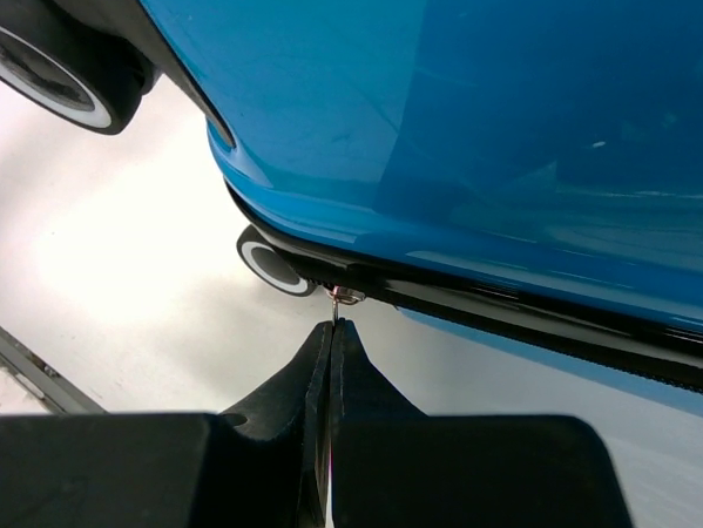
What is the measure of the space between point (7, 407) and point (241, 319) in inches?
7.94

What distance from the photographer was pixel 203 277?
32.8 cm

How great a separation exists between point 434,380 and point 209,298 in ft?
0.541

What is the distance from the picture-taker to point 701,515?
0.605 feet

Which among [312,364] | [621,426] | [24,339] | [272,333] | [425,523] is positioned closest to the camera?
[425,523]

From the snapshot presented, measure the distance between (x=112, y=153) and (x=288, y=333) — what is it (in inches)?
10.96

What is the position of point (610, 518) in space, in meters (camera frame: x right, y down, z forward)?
(0.017, 0.016, 0.029)

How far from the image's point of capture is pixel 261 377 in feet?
0.916

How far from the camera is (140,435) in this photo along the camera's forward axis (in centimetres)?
3.3

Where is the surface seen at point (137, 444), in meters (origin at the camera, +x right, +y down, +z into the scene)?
(-0.015, 0.013, 0.032)

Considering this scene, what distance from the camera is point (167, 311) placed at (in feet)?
1.072

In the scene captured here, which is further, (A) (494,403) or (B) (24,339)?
(B) (24,339)

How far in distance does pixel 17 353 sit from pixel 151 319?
132 mm

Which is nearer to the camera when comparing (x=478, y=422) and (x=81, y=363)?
(x=478, y=422)

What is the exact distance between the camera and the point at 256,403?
0.083 metres

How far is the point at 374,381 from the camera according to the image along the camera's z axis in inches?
3.69

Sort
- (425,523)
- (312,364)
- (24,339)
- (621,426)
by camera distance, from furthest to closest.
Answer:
(24,339)
(621,426)
(312,364)
(425,523)

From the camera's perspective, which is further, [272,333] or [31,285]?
[31,285]

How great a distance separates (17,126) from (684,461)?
661 millimetres

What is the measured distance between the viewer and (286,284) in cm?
28.0

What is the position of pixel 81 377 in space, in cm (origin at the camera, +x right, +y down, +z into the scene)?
(-19.4, 8.2, 33.0)

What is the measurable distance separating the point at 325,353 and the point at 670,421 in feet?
0.583

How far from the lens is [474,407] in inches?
9.09
